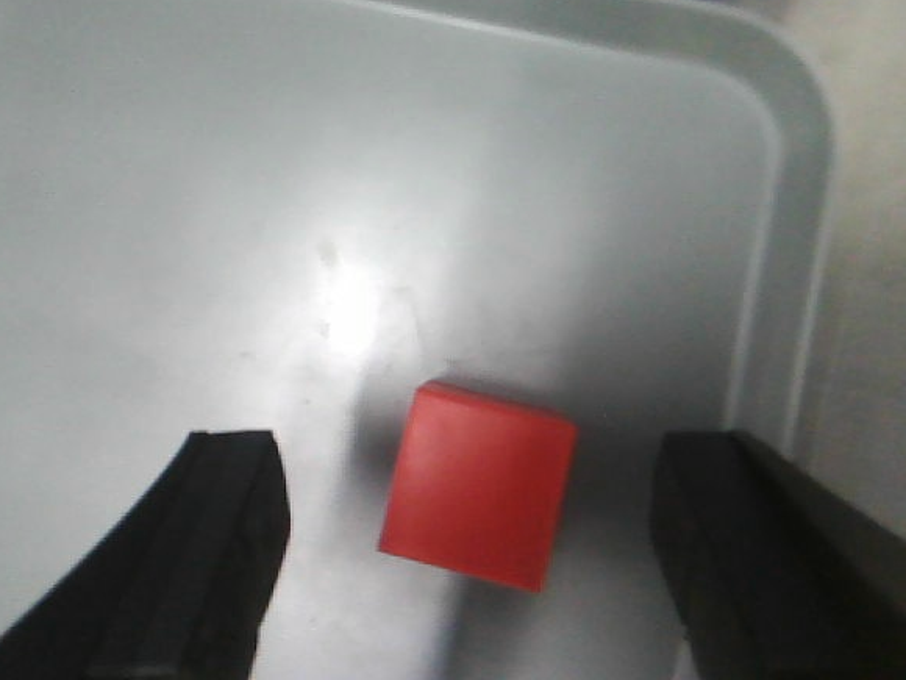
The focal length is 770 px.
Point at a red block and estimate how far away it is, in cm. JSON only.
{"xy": [481, 460], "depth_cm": 16.6}
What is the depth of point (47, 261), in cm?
21.8
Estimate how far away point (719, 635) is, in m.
0.086
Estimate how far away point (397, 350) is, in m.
0.210
